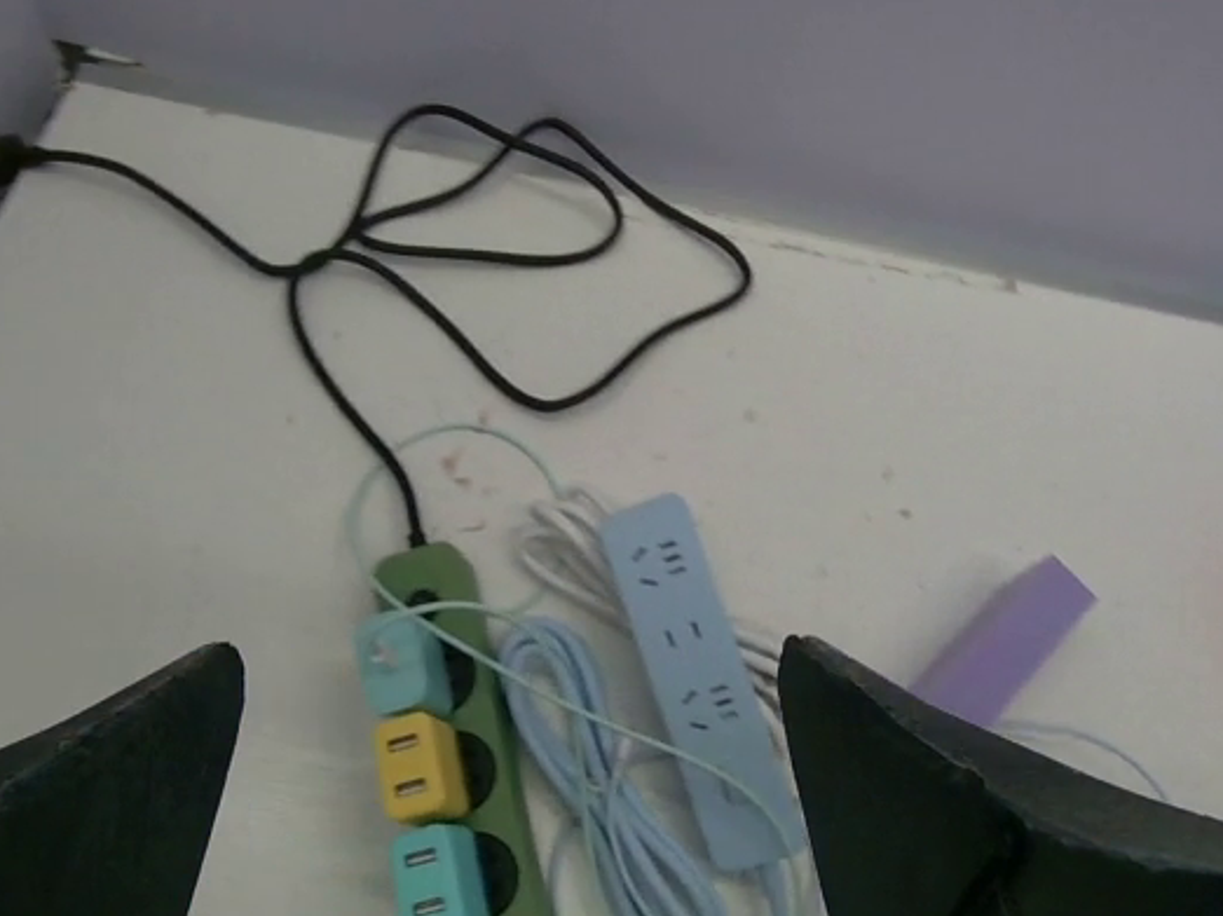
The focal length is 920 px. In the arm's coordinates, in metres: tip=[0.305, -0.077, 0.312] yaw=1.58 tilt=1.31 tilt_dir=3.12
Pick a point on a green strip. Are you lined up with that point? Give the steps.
Green strip: at (432, 577)
Where the gripper would land, going straight down: (457, 836)
Gap right in the image ≈ -0.018 m
Gap up in the image ≈ 0.125 m
Image right, in the arm's axes = (cos(yaw), sin(yaw)) = (cos(1.58), sin(1.58)) = (-0.009, 1.000)
Image up, in the arm's axes = (-sin(yaw), cos(yaw)) = (-1.000, -0.009)
Move = gap right × image right + gap up × image up = -0.018 × (-0.009, 1.000) + 0.125 × (-1.000, -0.009) = (-0.125, -0.019) m
Target = tip + move = (0.305, -0.077) + (-0.125, -0.019) = (0.180, -0.096) m
Length of the move = √((-0.125)² + (-0.019)²) = 0.126 m
Lined up (within 0.02 m)? 0.126 ≥ 0.02, so no
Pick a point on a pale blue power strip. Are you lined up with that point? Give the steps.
Pale blue power strip: at (689, 666)
Where the gripper would land, going straight down: (457, 836)
Gap right in the image ≈ 0.103 m
Gap up in the image ≈ 0.079 m
Image right, in the arm's axes = (cos(yaw), sin(yaw)) = (cos(1.58), sin(1.58)) = (-0.009, 1.000)
Image up, in the arm's axes = (-sin(yaw), cos(yaw)) = (-1.000, -0.009)
Move = gap right × image right + gap up × image up = 0.103 × (-0.009, 1.000) + 0.079 × (-1.000, -0.009) = (-0.080, 0.102) m
Target = tip + move = (0.305, -0.077) + (-0.080, 0.102) = (0.225, 0.025) m
Length of the move = √((-0.080)² + 0.102²) = 0.130 m
Lined up (within 0.02 m)? 0.130 ≥ 0.02, so no
